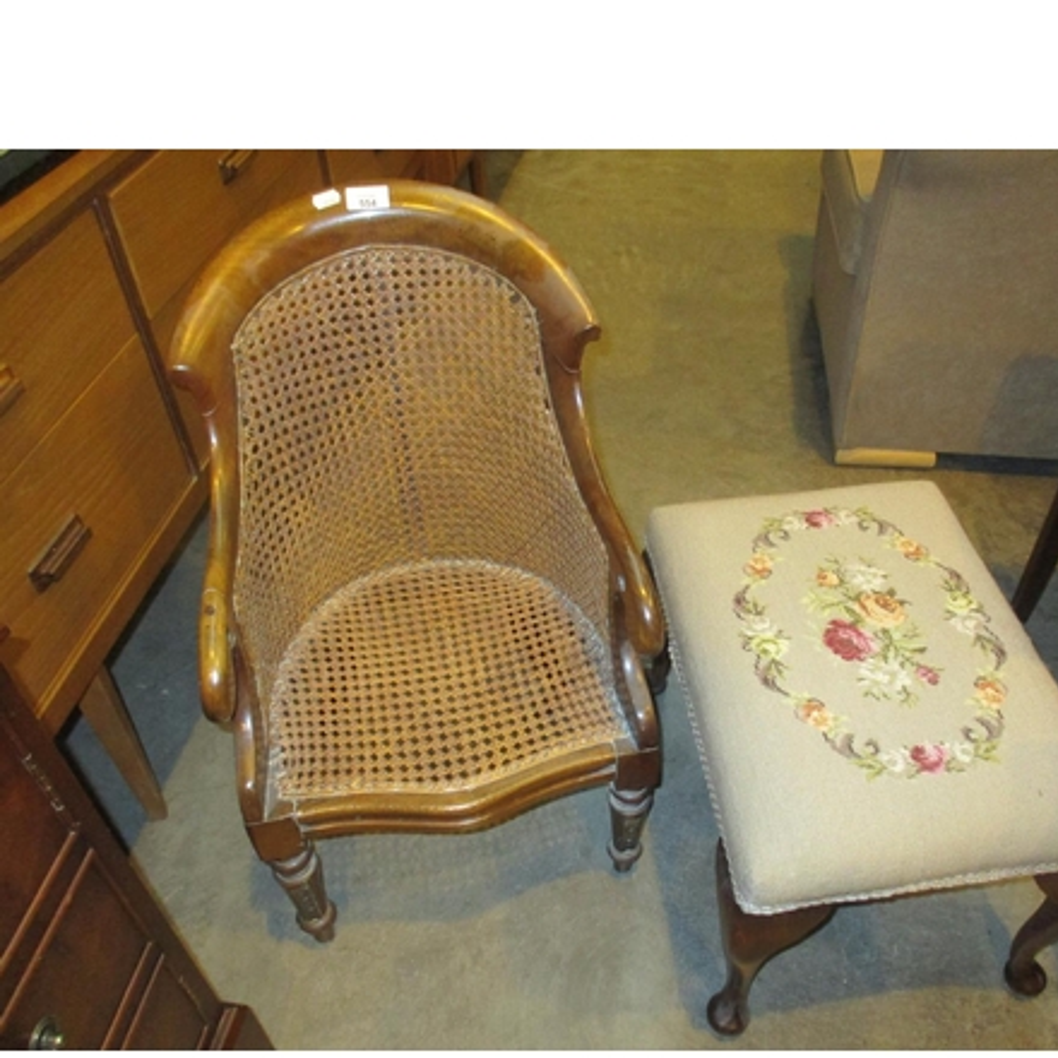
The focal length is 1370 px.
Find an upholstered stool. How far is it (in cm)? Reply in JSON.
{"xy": [874, 722], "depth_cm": 137.8}
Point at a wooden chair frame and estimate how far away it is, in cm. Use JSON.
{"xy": [568, 405], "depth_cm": 139.5}
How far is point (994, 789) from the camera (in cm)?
133.3
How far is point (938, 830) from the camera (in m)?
1.313
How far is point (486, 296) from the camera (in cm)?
138.8
